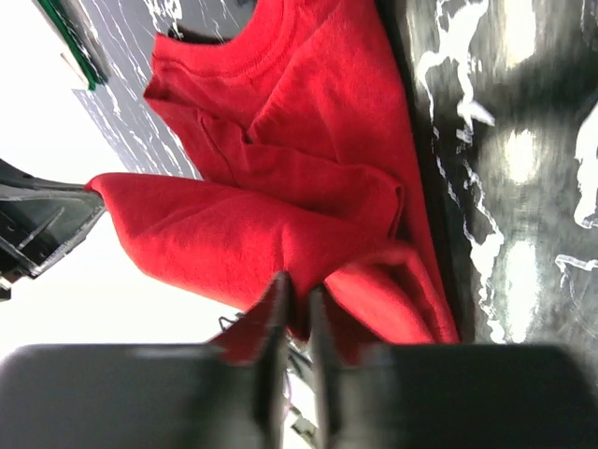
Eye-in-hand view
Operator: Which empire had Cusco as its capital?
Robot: The Inca Empire
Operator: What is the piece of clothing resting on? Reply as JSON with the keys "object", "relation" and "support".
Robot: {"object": "red garment", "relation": "on", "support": "dark marble-patterned surface"}
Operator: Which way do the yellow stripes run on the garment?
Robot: The garment has no yellow stripes; it is plain red.
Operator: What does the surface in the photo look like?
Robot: Glossy black with white marble-like veins
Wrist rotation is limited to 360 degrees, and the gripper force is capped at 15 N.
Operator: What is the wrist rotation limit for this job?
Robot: 360 degrees
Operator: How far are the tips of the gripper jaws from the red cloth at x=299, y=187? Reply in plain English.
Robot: The fingertips are 7.2 centimetres from the red cloth at x=299, y=187.
